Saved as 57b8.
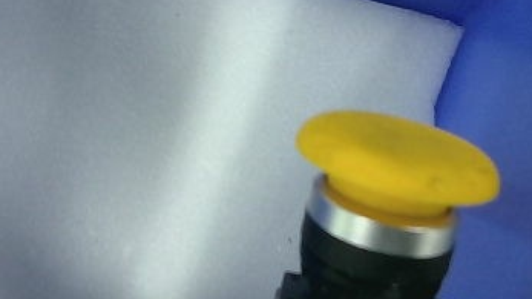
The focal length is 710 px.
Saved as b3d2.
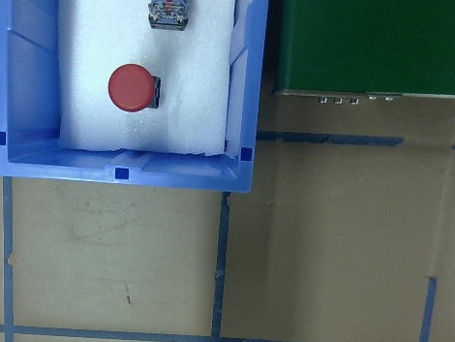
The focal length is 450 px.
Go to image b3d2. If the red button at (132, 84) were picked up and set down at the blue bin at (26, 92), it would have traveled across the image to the left.
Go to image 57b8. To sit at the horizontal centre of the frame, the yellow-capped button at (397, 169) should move left.
